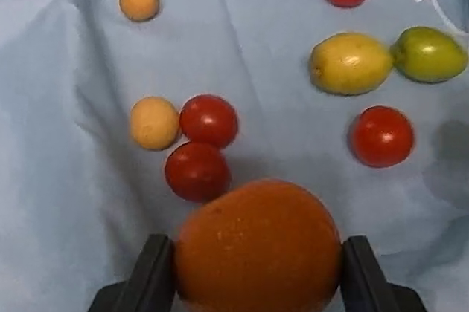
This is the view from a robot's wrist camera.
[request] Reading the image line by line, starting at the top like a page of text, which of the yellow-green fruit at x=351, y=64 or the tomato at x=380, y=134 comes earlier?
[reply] The yellow-green fruit.
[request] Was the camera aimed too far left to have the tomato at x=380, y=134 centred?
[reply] Yes.
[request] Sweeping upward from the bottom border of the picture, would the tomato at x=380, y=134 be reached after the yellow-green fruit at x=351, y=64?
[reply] No.
